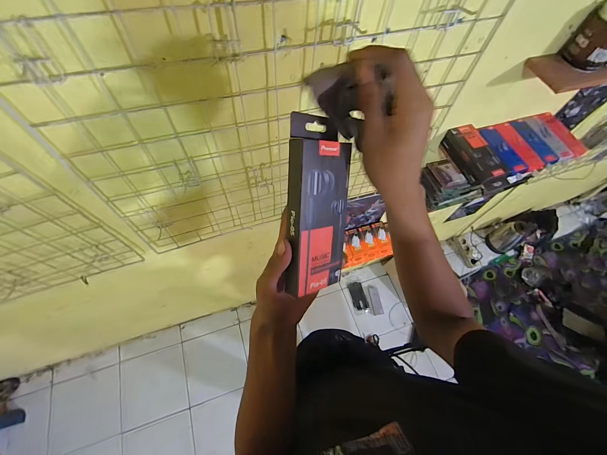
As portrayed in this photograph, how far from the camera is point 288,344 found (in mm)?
362

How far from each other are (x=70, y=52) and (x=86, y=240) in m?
0.418

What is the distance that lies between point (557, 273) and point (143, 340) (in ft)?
7.941

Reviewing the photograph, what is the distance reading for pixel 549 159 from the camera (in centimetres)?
69.5

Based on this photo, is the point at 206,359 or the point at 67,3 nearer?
the point at 67,3

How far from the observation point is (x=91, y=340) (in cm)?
131.0

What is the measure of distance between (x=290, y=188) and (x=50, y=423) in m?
1.720

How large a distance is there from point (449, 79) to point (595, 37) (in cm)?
26.6

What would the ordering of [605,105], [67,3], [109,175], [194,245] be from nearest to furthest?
[67,3], [109,175], [194,245], [605,105]

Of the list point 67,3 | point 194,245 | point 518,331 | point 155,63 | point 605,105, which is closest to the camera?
point 67,3

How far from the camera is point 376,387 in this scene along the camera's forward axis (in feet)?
1.290

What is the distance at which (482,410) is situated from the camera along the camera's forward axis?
308mm

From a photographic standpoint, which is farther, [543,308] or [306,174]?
[543,308]

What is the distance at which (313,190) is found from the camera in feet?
0.860

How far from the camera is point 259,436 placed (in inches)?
13.60

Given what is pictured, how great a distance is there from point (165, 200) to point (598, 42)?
35.43 inches

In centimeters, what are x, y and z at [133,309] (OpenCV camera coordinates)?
(-80.5, 38.7, 128.2)

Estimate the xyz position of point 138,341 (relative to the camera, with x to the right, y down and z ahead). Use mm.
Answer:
(-828, 573, 1365)

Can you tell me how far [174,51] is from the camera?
0.348 metres

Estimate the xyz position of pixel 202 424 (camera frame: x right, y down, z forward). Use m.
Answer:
(-0.468, 0.914, 1.262)

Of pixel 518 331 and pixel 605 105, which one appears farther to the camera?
pixel 518 331

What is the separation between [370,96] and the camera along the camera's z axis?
246 millimetres

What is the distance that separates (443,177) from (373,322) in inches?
38.60
